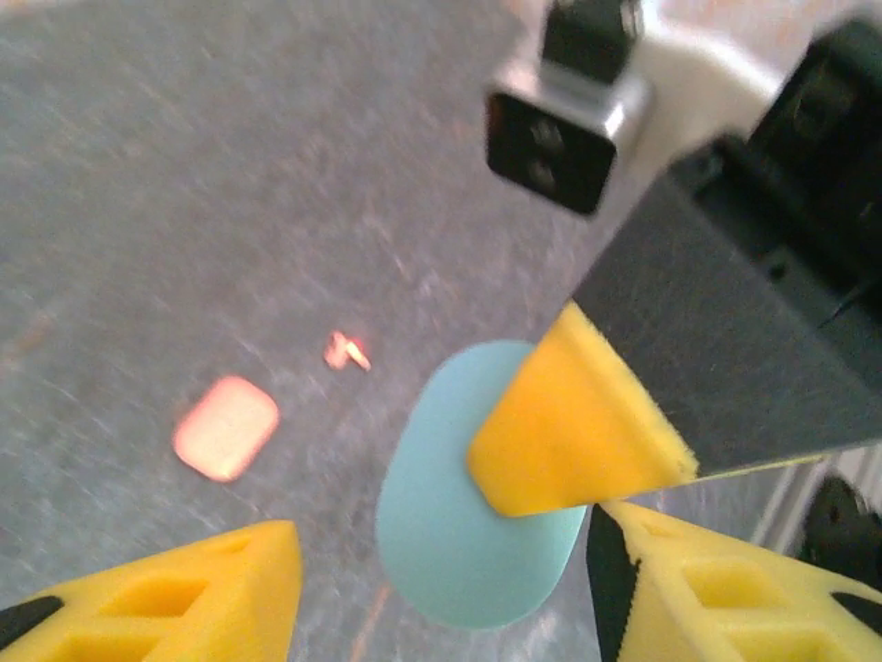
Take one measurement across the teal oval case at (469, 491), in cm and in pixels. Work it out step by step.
Real size: about 5.0 cm
Endpoints: (432, 377), (511, 621)
Size in the image = sqrt((511 - 432)^2 + (621 - 377)^2) = 256 px
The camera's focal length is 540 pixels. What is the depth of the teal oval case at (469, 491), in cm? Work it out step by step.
Distance from the camera = focal length * real size / size in the image = 540 * 5.0 / 256 = 10.5 cm
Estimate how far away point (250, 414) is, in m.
0.335
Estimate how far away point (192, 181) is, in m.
0.409
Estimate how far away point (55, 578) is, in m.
0.284
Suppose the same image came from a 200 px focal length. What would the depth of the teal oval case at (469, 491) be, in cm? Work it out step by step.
Distance from the camera = focal length * real size / size in the image = 200 * 5.0 / 256 = 3.9 cm
